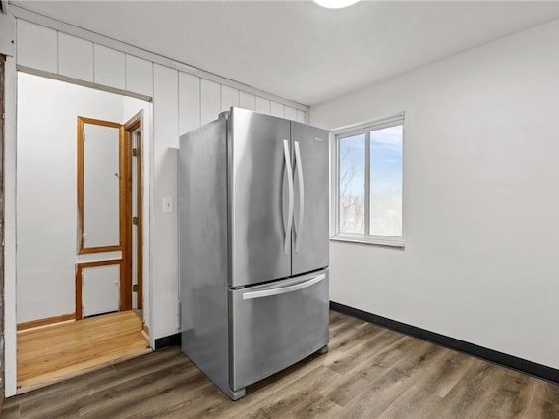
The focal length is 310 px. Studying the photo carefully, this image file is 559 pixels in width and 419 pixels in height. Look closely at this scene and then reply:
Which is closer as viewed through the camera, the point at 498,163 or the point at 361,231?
the point at 498,163

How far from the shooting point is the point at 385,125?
306cm

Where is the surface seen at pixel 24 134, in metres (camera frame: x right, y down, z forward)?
(-2.43, -0.71, 2.88)

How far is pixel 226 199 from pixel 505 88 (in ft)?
7.05

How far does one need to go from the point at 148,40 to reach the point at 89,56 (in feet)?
1.37

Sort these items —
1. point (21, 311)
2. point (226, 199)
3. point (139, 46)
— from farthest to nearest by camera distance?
point (21, 311), point (139, 46), point (226, 199)

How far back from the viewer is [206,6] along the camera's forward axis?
1.85 metres

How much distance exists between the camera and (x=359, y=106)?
3.17 m

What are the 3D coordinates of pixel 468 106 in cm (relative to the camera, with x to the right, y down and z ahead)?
(147, -81, 240)

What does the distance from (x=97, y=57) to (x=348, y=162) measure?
2527mm

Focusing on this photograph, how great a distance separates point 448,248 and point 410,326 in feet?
2.64

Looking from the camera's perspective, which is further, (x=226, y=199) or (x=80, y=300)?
(x=80, y=300)

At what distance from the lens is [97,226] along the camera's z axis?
328 centimetres

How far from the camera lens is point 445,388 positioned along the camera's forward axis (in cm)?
199

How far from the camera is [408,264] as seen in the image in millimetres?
2789

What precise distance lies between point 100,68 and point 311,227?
1.92 meters

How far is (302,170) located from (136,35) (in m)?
1.51

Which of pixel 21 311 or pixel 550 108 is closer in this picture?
pixel 550 108

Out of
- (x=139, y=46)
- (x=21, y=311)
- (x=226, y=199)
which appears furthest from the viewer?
(x=21, y=311)

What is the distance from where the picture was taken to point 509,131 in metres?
2.21

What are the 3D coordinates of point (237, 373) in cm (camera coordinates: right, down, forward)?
(-26, 100, 187)

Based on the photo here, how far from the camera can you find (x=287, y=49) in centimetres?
236

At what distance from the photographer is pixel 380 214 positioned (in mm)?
3153
